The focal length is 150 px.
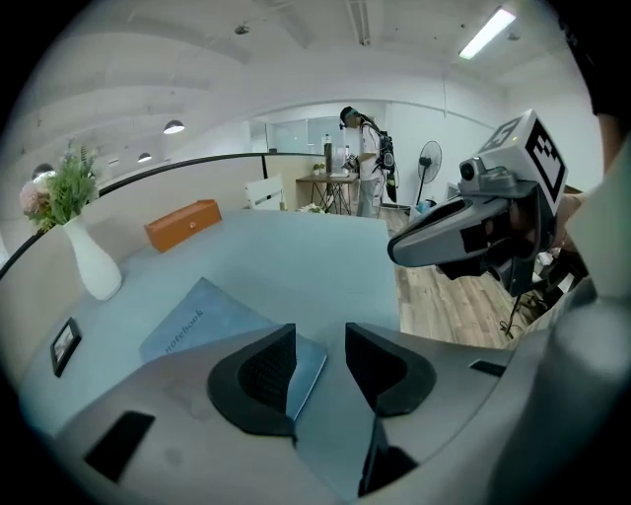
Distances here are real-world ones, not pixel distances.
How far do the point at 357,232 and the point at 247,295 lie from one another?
0.956 feet

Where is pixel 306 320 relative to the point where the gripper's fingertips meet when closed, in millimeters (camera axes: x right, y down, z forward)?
(-23, 31, 67)

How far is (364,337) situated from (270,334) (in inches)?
2.06

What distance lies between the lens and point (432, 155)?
2.32m

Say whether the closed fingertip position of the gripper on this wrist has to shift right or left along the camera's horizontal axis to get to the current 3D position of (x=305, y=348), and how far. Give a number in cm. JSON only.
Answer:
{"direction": "left", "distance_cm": 2.1}

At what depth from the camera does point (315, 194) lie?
5.807 ft

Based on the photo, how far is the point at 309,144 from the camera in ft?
12.04

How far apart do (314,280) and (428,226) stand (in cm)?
17.5

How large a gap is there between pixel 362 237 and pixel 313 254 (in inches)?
5.44

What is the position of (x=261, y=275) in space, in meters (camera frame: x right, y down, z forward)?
(-0.097, 0.040, 0.247)

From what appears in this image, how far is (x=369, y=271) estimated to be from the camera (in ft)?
0.82

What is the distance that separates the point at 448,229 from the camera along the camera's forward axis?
0.285 ft

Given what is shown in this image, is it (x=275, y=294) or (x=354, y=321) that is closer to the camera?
(x=354, y=321)

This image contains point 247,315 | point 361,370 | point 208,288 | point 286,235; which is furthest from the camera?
point 286,235

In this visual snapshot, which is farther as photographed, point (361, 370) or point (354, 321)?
point (354, 321)

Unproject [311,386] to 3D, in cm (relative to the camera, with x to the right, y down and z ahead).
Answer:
(-0.6, 11.7, 10.5)

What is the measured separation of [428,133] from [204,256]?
4.17m

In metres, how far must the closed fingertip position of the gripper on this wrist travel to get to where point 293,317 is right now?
0.09

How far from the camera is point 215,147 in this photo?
3.08 meters

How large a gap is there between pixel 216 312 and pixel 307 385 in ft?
0.46

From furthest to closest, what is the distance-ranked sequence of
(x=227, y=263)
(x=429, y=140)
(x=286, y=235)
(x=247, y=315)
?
(x=429, y=140) → (x=286, y=235) → (x=227, y=263) → (x=247, y=315)

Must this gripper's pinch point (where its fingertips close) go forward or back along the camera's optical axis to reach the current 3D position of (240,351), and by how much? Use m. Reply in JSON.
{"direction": "back", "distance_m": 0.053}

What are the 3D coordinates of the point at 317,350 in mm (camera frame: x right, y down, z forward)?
(0, 95, 129)

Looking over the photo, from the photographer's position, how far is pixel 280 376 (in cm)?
7.2

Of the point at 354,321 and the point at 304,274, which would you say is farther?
the point at 304,274

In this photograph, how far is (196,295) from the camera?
0.589ft

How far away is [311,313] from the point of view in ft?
0.61
